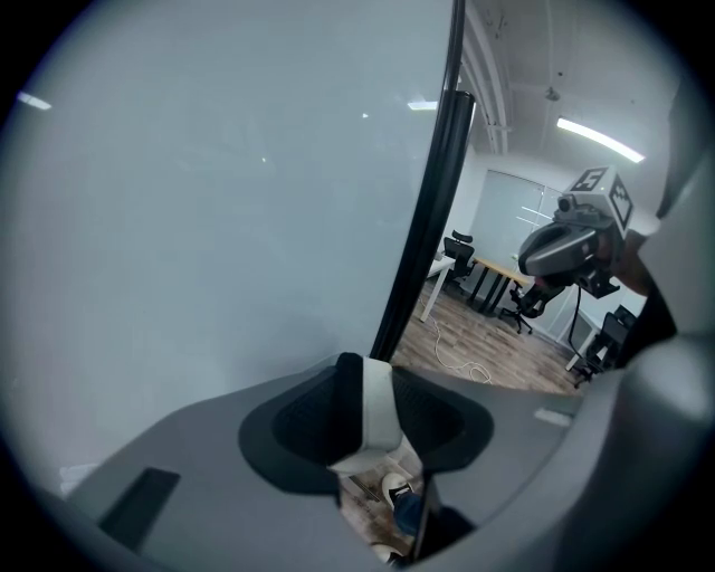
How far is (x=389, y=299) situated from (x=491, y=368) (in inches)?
75.86

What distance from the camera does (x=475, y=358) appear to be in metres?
1.434

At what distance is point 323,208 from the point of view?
6.3 cm

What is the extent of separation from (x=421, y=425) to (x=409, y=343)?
1565 millimetres

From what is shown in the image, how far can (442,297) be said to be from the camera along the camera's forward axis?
8.221ft

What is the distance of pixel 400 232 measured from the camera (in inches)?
4.53

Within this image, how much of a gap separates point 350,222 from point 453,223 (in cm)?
311.9

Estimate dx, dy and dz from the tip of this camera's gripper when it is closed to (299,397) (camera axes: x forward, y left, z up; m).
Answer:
(-0.043, 0.035, 0.002)

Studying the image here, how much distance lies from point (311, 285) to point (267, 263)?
24 mm

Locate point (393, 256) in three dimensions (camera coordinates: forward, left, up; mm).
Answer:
(122, -26, 21)

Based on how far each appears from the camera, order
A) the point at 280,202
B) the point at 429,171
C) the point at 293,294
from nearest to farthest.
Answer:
the point at 280,202 < the point at 293,294 < the point at 429,171

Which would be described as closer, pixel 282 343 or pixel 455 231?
pixel 282 343

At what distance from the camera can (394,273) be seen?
0.137 metres

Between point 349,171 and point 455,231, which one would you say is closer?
point 349,171

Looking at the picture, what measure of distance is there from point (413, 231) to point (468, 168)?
3.378 m

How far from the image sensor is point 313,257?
0.070 metres

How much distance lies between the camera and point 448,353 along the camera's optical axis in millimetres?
1451

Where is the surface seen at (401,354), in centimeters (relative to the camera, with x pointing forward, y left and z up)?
(136.0, -36.6, -59.6)

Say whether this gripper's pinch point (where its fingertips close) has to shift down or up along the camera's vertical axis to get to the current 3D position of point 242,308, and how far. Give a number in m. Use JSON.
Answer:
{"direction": "up", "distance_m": 0.044}

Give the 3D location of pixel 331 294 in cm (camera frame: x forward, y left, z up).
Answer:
(9.0, 1.5, -0.5)

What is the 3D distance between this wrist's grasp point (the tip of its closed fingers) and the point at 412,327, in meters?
1.734

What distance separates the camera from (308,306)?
8.1 centimetres

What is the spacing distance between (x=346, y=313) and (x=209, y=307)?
0.254 ft

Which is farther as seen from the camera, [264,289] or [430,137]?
[430,137]

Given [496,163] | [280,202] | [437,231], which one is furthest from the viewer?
[496,163]

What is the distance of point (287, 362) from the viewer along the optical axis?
0.087 metres

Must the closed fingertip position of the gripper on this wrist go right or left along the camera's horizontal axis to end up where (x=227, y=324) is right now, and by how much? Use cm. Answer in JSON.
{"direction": "left", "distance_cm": 5.8}
